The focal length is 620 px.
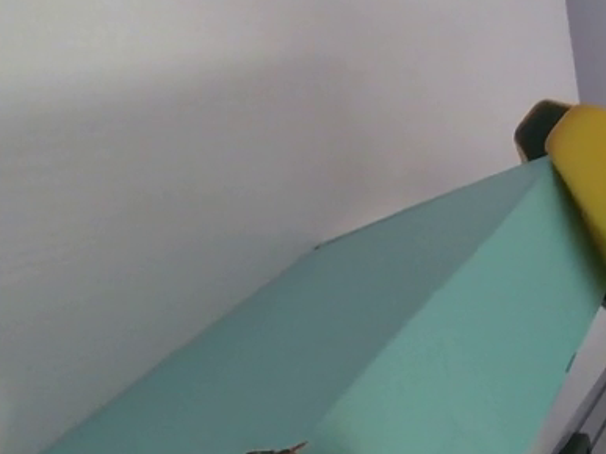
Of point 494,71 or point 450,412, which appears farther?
point 494,71

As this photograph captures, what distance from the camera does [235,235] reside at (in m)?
0.211

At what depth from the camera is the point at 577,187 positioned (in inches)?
6.33

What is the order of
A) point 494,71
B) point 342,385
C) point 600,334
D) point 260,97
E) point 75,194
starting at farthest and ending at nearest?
1. point 600,334
2. point 494,71
3. point 260,97
4. point 75,194
5. point 342,385

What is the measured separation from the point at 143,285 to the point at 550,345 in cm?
11.1

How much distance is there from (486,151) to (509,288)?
0.264 meters

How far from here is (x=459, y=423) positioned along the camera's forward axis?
0.110 m

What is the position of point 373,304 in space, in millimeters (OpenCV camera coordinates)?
(15, 16, 130)

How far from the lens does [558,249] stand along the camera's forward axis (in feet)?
0.521

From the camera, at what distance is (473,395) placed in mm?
115

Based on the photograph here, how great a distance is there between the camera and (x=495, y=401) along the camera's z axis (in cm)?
12.0

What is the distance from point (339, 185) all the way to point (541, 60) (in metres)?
0.291

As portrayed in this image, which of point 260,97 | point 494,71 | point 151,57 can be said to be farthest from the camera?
point 494,71

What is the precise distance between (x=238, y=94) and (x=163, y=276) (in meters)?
0.072

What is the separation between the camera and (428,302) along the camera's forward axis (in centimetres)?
11.4

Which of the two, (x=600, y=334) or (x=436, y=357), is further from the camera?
(x=600, y=334)

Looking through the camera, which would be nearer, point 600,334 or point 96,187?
point 96,187

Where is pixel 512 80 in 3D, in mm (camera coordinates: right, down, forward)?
(140, -97, 428)

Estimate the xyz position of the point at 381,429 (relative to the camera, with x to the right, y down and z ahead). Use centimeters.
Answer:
(1.2, 3.2, 9.4)

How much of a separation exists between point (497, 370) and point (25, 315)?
0.112 meters

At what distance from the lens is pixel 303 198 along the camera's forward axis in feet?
0.794

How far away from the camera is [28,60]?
15.8 cm

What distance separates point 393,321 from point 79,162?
0.101m
